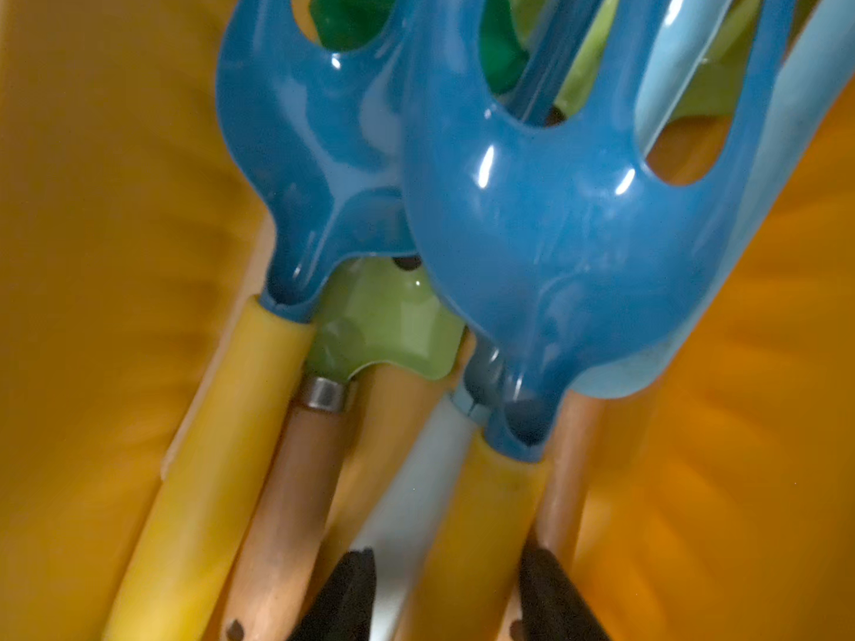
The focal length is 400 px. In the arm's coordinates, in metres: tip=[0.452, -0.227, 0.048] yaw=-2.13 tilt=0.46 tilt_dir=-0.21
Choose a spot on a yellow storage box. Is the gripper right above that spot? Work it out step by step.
Yellow storage box: pixel (49, 268)
Where the gripper would land: (440, 570)
Offset right in the image: about -0.079 m
Offset up in the image: about 0.066 m
Image right, in the arm's axes = (cos(yaw), sin(yaw)) = (cos(-2.13), sin(-2.13)) = (-0.531, -0.848)
Image up, in the arm's axes = (-sin(yaw), cos(yaw)) = (0.848, -0.531)
Move = offset right * image right + offset up * image up = -0.079 * (-0.531, -0.848) + 0.066 * (0.848, -0.531) = (0.098, 0.032) m
Goal = tip + move = (0.452, -0.227) + (0.098, 0.032) = (0.550, -0.195) m
Length of the move = sqrt(0.098^2 + 0.032^2) = 0.103 m
Lined up (within 0.02 m)? 0.103 >= 0.02, so no
